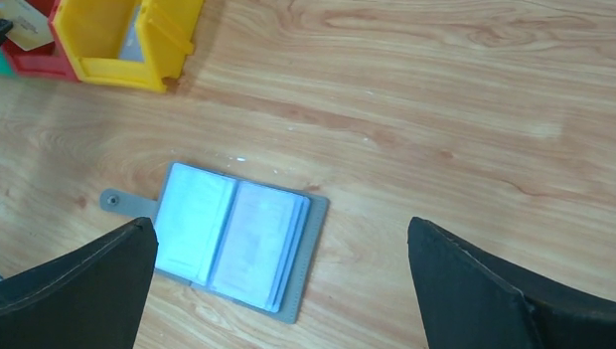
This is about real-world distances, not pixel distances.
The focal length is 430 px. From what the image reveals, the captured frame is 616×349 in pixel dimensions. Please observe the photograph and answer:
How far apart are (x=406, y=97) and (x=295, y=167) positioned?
107 millimetres

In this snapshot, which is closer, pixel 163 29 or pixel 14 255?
pixel 163 29

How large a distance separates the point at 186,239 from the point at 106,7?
0.281 meters

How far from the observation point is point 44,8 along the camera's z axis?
50.7 centimetres

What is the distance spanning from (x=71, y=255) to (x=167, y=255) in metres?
0.272

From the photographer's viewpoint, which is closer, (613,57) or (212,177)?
(613,57)

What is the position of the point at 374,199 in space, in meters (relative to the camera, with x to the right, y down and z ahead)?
(0.051, 0.019, 0.335)

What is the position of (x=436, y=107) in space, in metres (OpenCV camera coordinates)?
(0.099, -0.051, 0.337)

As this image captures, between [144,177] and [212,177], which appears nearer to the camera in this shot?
[212,177]

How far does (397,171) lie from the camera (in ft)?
1.097

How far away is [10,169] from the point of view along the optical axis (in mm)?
503

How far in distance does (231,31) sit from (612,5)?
1.037 feet

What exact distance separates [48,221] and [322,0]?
37.6cm

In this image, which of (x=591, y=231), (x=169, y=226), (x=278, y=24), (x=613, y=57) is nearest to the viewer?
(x=591, y=231)

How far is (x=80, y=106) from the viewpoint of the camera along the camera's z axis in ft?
1.590

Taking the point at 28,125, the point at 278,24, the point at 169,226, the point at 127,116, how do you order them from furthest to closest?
the point at 28,125
the point at 127,116
the point at 278,24
the point at 169,226

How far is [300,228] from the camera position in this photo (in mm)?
339

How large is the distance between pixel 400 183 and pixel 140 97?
29.4cm

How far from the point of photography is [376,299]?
1.036 ft

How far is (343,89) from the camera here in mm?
369

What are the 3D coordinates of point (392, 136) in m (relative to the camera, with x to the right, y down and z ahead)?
(0.066, -0.030, 0.343)

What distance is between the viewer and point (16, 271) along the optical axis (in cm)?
45.6

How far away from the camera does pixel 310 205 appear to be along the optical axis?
1.140 feet
